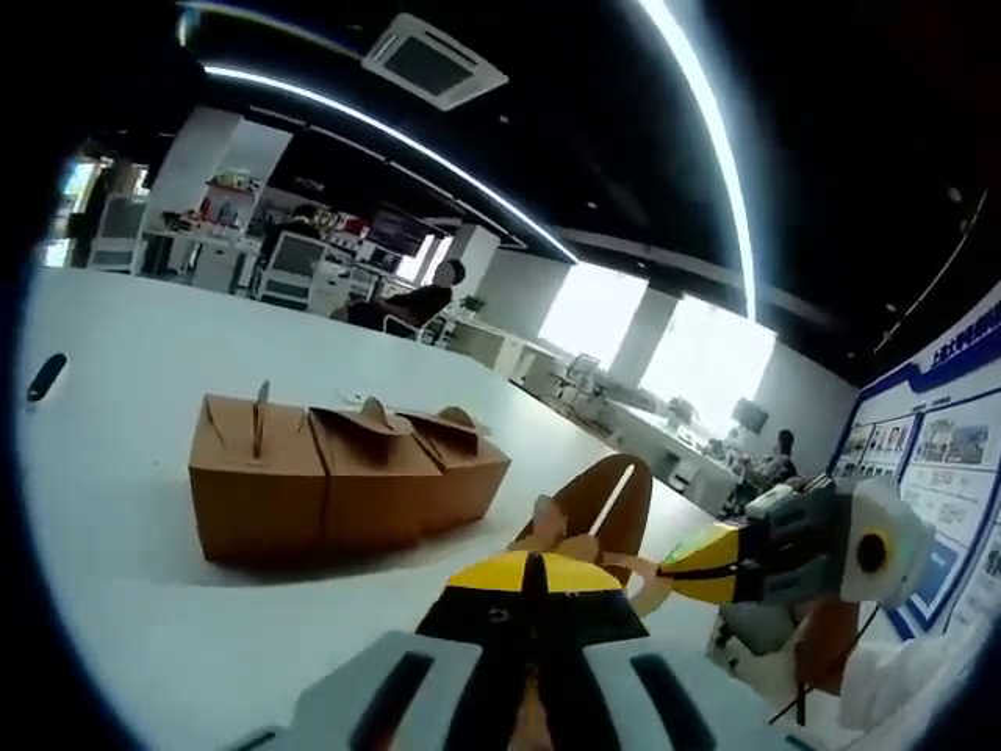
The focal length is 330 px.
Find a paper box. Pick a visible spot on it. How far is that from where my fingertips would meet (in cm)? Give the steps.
Where the fingertips would meet: pixel (517, 527), depth ~ 12.4 cm
Paper box: pixel (471, 462), depth ~ 30.1 cm
Forward = object depth - fingertip depth = 30.1 - 12.4 = 17.7 cm
Right of the fingertips ~ -4.6 cm
Down from the fingertips ~ 0.7 cm
Distance = sqrt(forward**2 + right**2 + down**2) = sqrt(17.7**2 + (-4.6)**2 + 0.7**2) = 18.3 cm
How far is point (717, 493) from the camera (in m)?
2.064
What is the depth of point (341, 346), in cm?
71.1
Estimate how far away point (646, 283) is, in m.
4.583
